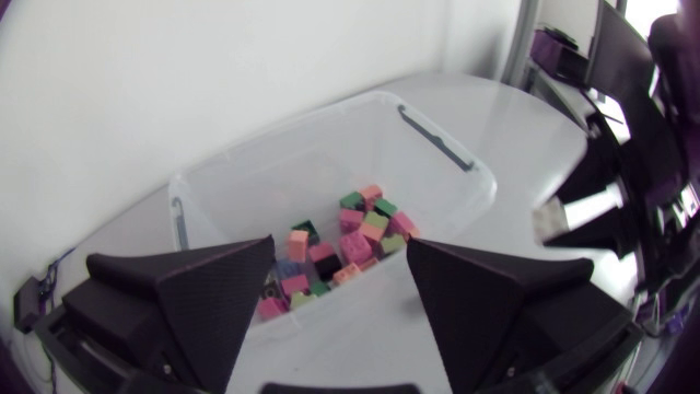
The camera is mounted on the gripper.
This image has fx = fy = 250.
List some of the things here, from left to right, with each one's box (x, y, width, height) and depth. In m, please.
pink toy block: [257, 298, 31, 23]; 0.242 m
pink toy block: [281, 275, 27, 22]; 0.283 m
pink toy block: [288, 230, 20, 33]; 0.304 m
green toy block: [290, 291, 27, 19]; 0.249 m
green toy block: [291, 220, 28, 25]; 0.355 m
pink toy block: [308, 242, 27, 21]; 0.314 m
green toy block: [310, 281, 20, 16]; 0.280 m
pink toy block: [334, 264, 27, 21]; 0.283 m
pink toy block: [339, 231, 34, 33]; 0.303 m
pink toy block: [340, 209, 24, 25]; 0.344 m
green toy block: [340, 192, 24, 18]; 0.367 m
pink toy block: [358, 223, 27, 23]; 0.327 m
pink toy block: [359, 185, 24, 26]; 0.375 m
green toy block: [363, 211, 26, 19]; 0.343 m
green toy block: [374, 198, 23, 20]; 0.355 m
green toy block: [381, 234, 25, 21]; 0.315 m
pink toy block: [389, 212, 27, 25]; 0.334 m

